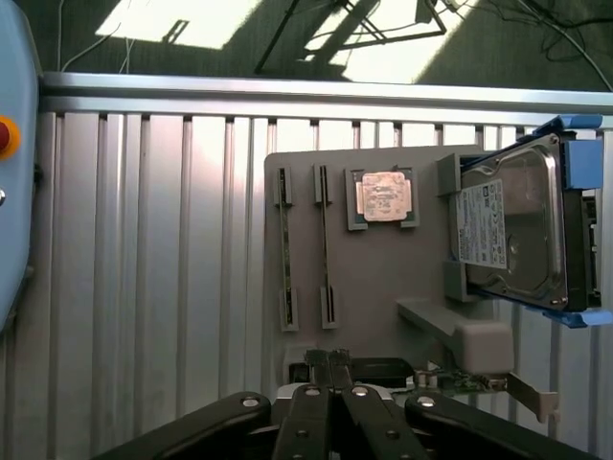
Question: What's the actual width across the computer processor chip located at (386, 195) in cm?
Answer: 4.7

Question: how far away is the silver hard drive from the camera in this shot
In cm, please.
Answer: 25.0

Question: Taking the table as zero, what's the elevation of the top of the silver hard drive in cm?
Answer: 15.3

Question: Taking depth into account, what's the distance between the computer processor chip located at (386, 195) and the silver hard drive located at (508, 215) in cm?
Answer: 10.9

